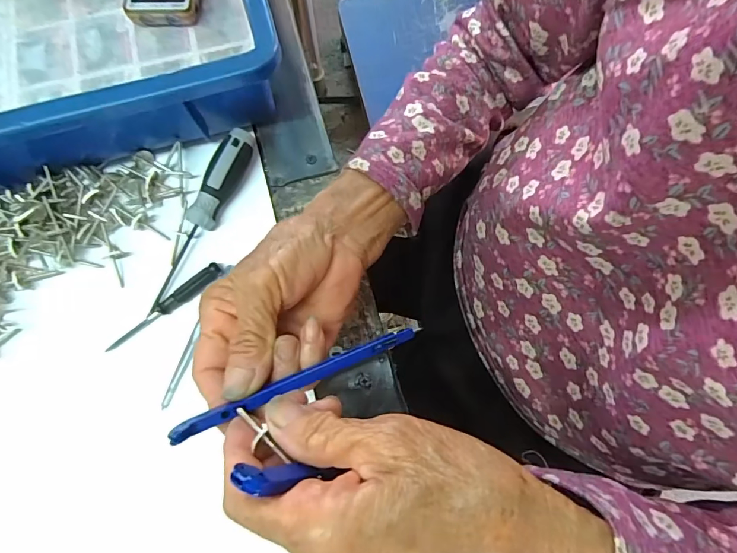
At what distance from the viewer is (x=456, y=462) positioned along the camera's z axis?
0.141 meters

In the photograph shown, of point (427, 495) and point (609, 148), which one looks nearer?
point (427, 495)

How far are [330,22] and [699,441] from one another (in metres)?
1.310

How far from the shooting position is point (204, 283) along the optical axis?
296mm

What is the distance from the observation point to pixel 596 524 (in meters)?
0.148

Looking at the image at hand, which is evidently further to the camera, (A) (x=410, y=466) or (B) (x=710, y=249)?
(B) (x=710, y=249)

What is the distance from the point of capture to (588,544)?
0.142 meters

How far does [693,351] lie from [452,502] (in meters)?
0.129

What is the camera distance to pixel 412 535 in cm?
12.9

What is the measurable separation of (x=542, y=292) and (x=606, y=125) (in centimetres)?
10.8

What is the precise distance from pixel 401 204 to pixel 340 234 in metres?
0.052

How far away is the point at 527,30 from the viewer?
0.250 m

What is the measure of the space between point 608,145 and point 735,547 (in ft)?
0.607

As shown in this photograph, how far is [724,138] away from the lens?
0.145 m

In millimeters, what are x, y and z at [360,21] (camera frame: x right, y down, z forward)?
(-20, -622, 1037)

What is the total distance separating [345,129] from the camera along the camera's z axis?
44.06 inches

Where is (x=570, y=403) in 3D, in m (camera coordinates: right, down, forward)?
(0.129, 0.081, 0.272)

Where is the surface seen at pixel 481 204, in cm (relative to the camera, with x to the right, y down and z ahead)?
(7.7, -4.9, 29.0)

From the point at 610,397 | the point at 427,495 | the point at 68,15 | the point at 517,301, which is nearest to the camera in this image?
the point at 427,495

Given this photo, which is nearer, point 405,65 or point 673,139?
point 673,139

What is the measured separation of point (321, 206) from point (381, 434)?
0.131 m

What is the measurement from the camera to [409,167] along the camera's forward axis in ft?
0.844

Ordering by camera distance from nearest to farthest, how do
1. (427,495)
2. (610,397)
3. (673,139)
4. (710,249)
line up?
(427,495), (673,139), (710,249), (610,397)
